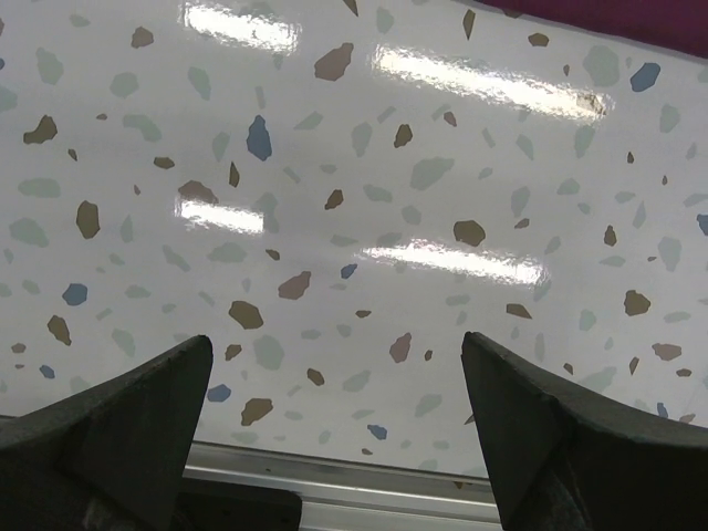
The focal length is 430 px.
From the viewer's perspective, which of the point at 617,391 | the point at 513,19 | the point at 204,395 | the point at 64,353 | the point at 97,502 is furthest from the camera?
the point at 617,391

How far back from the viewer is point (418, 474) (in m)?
0.294

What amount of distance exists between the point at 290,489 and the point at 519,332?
0.187 metres

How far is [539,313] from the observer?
0.258 meters

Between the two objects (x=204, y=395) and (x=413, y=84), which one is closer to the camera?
(x=204, y=395)

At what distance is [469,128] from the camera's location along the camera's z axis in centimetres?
22.2

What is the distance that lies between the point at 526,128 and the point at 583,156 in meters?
0.036

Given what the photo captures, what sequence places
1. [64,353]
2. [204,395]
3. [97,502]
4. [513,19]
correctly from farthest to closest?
[64,353] → [513,19] → [204,395] → [97,502]

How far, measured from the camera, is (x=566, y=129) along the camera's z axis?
0.224 m

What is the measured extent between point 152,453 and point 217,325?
6.03 inches

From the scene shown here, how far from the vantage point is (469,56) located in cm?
21.1

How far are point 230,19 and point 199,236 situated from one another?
109 millimetres

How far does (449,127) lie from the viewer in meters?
0.222

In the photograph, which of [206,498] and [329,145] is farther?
[206,498]

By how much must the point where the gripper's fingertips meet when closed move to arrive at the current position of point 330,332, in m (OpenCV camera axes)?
(-0.010, 0.013, 0.109)

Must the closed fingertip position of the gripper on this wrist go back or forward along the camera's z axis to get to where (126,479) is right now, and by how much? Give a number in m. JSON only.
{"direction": "back", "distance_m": 0.056}

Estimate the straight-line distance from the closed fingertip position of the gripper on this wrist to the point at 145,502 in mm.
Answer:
71

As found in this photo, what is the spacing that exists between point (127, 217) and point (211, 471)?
174mm

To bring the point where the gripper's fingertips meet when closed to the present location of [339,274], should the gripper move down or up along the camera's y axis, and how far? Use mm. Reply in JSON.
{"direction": "up", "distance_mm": 21}

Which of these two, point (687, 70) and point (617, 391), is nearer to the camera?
point (687, 70)

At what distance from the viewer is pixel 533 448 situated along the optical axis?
0.301ft

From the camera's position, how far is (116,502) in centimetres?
8.8

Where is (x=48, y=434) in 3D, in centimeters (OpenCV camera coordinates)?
(-5.3, 2.8, 7.2)

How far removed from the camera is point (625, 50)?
0.213 metres

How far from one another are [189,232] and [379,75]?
5.10 inches

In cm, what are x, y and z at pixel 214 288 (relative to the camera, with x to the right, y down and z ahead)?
(-8.4, 1.1, 24.5)

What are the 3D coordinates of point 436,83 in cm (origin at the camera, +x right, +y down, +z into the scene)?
(3.8, -9.3, 21.4)
